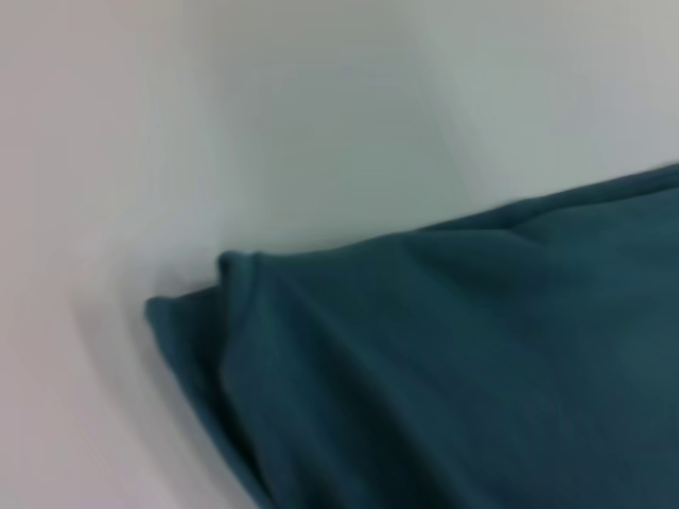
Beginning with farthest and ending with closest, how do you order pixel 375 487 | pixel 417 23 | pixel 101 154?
pixel 417 23 > pixel 101 154 > pixel 375 487

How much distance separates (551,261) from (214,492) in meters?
0.164

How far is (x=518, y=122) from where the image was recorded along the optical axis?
316 mm

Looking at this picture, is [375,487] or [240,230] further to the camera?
[240,230]

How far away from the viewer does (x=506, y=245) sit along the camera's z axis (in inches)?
10.33

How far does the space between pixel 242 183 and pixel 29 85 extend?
80 millimetres

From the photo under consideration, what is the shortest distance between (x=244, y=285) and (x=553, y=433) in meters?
0.130

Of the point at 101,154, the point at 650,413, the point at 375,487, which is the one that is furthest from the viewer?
the point at 650,413

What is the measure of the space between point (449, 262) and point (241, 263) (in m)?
0.089

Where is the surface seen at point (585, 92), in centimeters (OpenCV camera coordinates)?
(13.4, -8.8, 34.6)

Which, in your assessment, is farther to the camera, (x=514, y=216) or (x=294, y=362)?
(x=514, y=216)

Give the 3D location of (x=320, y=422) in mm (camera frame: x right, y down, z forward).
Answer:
(-4, 50, 196)

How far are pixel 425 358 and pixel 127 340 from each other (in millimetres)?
100

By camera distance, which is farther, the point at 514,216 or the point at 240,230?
the point at 514,216

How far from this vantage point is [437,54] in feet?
1.029

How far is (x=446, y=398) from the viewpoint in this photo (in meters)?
0.223

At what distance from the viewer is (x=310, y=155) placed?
26.0 cm

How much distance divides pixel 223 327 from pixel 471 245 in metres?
0.107

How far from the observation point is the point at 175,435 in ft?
0.651

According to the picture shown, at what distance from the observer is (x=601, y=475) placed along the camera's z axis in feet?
0.807

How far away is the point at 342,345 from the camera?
0.660 ft

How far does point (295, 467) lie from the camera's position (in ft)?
0.630

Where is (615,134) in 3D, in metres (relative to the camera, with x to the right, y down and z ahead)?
(0.148, -0.066, 0.342)
